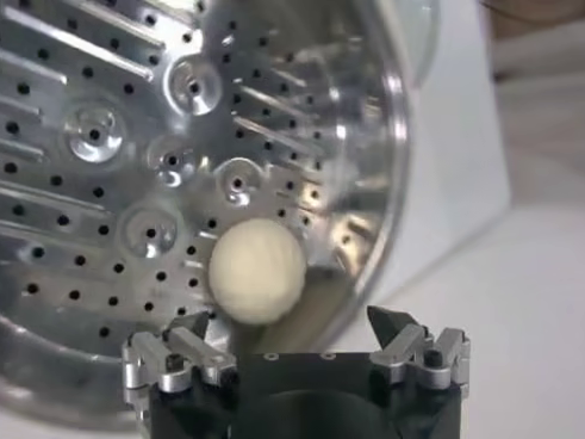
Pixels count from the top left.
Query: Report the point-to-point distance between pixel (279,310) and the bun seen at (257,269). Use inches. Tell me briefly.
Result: Around 1.3 in.
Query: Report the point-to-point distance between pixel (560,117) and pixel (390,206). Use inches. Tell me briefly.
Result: Around 36.3 in.
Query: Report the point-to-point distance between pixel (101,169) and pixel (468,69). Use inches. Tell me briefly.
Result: Around 22.1 in.
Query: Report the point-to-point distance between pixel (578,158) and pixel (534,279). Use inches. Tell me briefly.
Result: Around 15.2 in.
